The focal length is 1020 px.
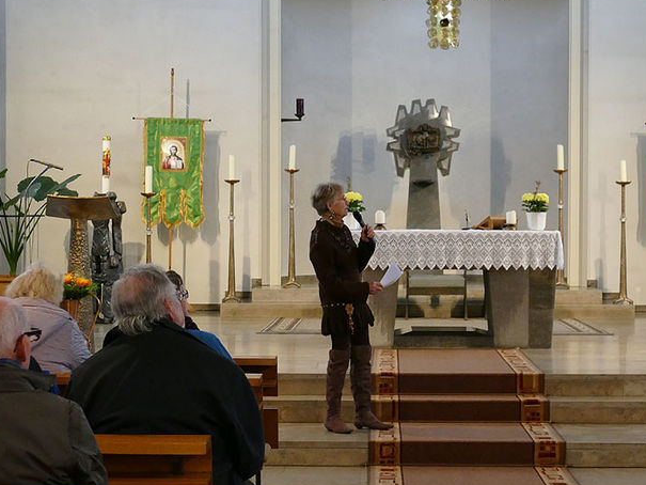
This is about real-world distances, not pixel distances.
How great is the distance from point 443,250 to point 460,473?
258 centimetres

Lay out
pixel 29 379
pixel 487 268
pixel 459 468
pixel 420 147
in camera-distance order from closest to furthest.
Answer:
1. pixel 29 379
2. pixel 459 468
3. pixel 487 268
4. pixel 420 147

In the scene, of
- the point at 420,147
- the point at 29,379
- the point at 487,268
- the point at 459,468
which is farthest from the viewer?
the point at 420,147

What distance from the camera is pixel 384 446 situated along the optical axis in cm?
585

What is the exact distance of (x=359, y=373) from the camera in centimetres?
599

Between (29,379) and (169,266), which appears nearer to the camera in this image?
(29,379)

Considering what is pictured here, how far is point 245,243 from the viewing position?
11479 mm

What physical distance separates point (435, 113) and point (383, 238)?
3758mm

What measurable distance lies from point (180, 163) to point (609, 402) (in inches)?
242

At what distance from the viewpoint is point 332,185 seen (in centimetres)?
590

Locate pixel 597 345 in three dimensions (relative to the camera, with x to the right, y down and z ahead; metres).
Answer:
(2.23, 0.84, 8.16)

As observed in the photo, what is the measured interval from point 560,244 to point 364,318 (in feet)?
8.67

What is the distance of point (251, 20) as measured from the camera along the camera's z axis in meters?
11.5

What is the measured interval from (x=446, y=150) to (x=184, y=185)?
9.52ft

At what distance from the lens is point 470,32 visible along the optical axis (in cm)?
1277

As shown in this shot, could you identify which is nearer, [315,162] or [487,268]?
[487,268]

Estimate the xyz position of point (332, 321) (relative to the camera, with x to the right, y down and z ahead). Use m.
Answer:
(0.06, 0.45, 5.84)

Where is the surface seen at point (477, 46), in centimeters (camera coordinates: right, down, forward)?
(196, -247, 1280)

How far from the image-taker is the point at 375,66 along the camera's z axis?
42.2ft

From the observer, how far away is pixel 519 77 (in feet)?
41.4

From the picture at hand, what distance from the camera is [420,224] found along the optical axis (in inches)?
426

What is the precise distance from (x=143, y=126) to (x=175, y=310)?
838 cm

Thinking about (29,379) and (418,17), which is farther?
(418,17)
